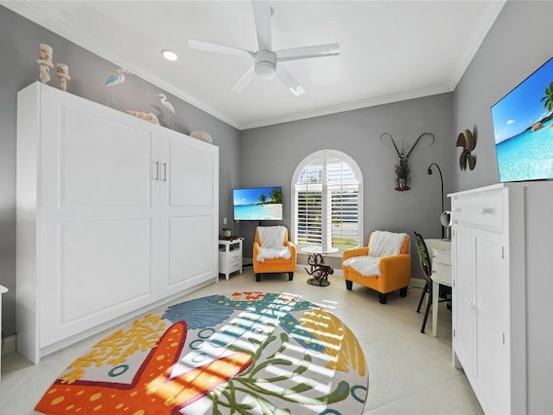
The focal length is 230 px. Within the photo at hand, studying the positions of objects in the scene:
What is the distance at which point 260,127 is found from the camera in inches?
186

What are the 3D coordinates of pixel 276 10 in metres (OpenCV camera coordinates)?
(0.01, -1.70, 2.00)

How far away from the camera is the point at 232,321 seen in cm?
240

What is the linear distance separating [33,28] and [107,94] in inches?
26.4

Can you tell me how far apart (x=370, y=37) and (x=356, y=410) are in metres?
3.10

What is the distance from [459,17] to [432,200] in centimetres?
214

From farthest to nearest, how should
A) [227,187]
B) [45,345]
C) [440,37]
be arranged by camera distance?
[227,187] > [440,37] > [45,345]

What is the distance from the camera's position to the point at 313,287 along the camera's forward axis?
3.43 metres

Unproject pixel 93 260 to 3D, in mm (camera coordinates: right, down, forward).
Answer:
(-1648, 481, 2143)

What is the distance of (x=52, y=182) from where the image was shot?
189 centimetres

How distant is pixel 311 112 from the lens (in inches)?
163

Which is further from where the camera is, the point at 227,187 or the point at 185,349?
the point at 227,187

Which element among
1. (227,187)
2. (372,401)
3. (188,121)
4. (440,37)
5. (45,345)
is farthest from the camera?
(227,187)

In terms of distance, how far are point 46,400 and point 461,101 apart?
15.3ft

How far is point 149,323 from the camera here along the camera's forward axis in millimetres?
2394

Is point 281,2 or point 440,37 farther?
point 440,37

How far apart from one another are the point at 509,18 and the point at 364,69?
1.35 metres

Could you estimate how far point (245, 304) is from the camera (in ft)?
9.26

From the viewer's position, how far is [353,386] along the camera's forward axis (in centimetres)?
153

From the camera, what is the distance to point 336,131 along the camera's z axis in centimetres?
401

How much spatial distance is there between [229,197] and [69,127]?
2.78 metres

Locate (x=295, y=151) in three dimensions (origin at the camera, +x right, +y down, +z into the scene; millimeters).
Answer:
(369, -1055, 4368)
